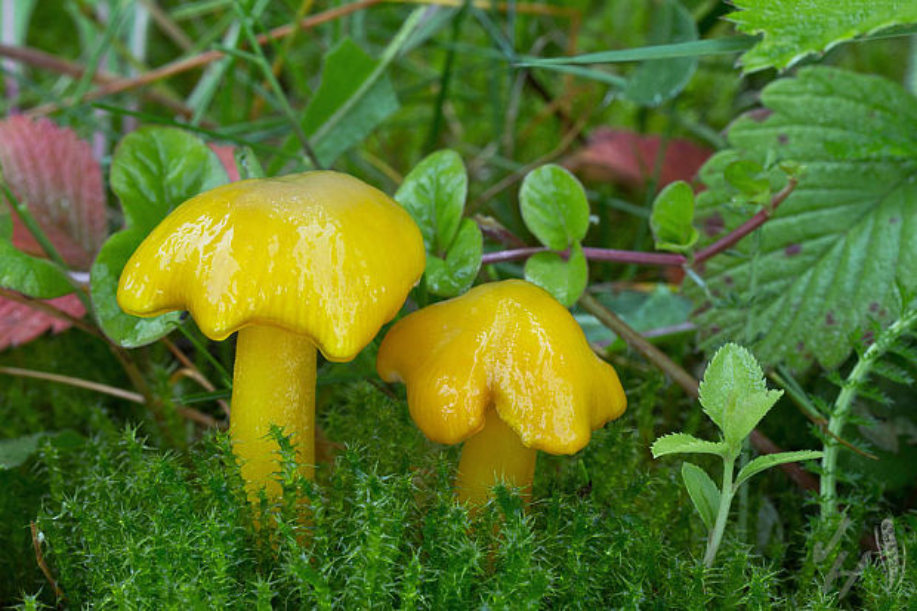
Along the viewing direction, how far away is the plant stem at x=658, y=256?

Roughly 8.4 in.

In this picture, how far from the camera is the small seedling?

6.9 in.

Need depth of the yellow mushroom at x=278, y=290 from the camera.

It's roughly 6.7 in from the lens.

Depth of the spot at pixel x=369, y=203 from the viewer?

Its depth is about 7.0 in.

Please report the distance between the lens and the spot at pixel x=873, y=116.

Estimated at 9.2 in.

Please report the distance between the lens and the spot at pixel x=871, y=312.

Depth: 8.8 in.

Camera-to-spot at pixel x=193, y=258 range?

I'd estimate 6.8 in.

